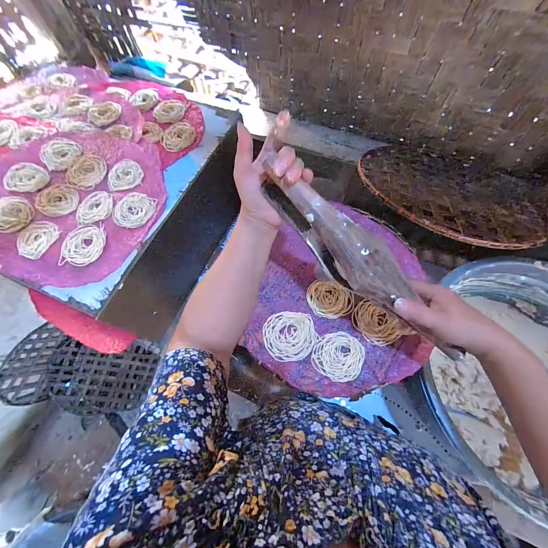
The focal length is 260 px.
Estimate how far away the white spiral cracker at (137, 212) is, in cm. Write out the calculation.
Edges: (113, 210), (155, 210)
Physical size ~ 7.9 cm
Apparent size = 155 - 113 = 42 px
Depth = focal length * physical size / apparent size = 260 * 7.9 / 42 = 48.9 cm
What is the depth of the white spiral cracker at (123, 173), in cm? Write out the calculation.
Edges: (108, 175), (144, 175)
Physical size ~ 7.2 cm
Apparent size = 144 - 108 = 36 px
Depth = focal length * physical size / apparent size = 260 * 7.2 / 36 = 52.0 cm
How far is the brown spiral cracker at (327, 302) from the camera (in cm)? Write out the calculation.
Edges: (306, 298), (354, 298)
Physical size ~ 8.1 cm
Apparent size = 354 - 306 = 48 px
Depth = focal length * physical size / apparent size = 260 * 8.1 / 48 = 43.9 cm
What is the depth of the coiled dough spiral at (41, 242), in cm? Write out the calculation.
Edges: (51, 222), (20, 255)
Physical size ~ 8.0 cm
Apparent size = sqrt((51 - 20)**2 + (255 - 222)**2) = 45 px
Depth = focal length * physical size / apparent size = 260 * 8.0 / 45 = 46.2 cm
